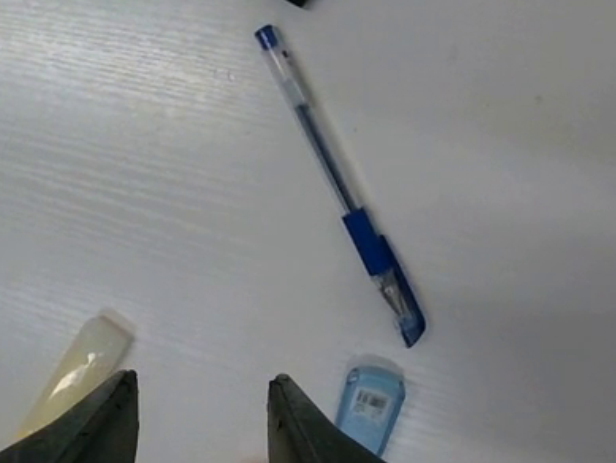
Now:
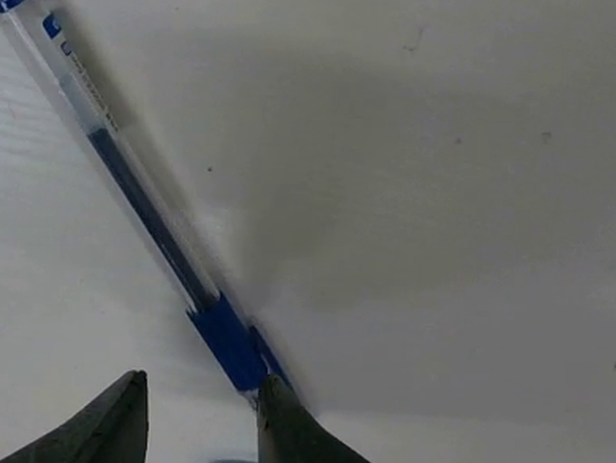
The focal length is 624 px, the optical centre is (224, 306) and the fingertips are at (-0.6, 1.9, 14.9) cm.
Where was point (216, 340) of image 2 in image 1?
[359, 237]
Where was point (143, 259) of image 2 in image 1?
[318, 185]
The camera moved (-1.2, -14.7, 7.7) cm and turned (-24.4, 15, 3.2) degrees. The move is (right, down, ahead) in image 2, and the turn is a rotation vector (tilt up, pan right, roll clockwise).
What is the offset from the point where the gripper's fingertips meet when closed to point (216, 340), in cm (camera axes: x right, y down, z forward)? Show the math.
In image 1: (359, 237)
Lens distortion: small
Corrected for the turn = (359, 237) rotated by (24.4, -15, -3.2) degrees = (186, -65)
Parallax in y = -65 - 340 = -405 px
Pixels from centre = -65 - 306 = -371 px
Depth = (focal length · move down - pixels from centre · move ahead) / parallax = (624 · (-14.7) - (-371) · 7.7) / (-405) = (-9172.8 - (-2856.7)) / (-405) = -6316.1 / (-405) = 15.6 cm
Right of the camera = (x - centre x) · depth / focal length = (216 - 224) · 15.6 / 624 = -0.2 cm
Down from the camera = (y - centre y) · depth / focal length = (340 - 306) · 15.6 / 624 = 0.8 cm
From the fingertips = (right, down, depth) - fingertips = (-0.2, 0.8, 15.6) - (-0.6, 1.9, 14.9) = (0.4, -1.1, 0.7) cm
Between the fingers? maybe
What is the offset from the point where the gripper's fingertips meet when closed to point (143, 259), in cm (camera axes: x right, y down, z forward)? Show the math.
In image 1: (318, 185)
Lens distortion: small
Corrected for the turn = (318, 185) rotated by (24.4, -15, -3.2) degrees = (136, -139)
Parallax in y = -139 - 259 = -398 px
Pixels from centre = -139 - 306 = -445 px
Depth = (focal length · move down - pixels from centre · move ahead) / parallax = (624 · (-14.7) - (-445) · 7.7) / (-398) = (-9172.8 - (-3426.5)) / (-398) = -5746.3 / (-398) = 14.4 cm
Right of the camera = (x - centre x) · depth / focal length = (143 - 224) · 14.4 / 624 = -1.9 cm
Down from the camera = (y - centre y) · depth / focal length = (259 - 306) · 14.4 / 624 = -1.1 cm
From the fingertips = (right, down, depth) - fingertips = (-1.9, -1.1, 14.4) - (-0.6, 1.9, 14.9) = (-1.3, -3.0, -0.5) cm
Between the fingers? no
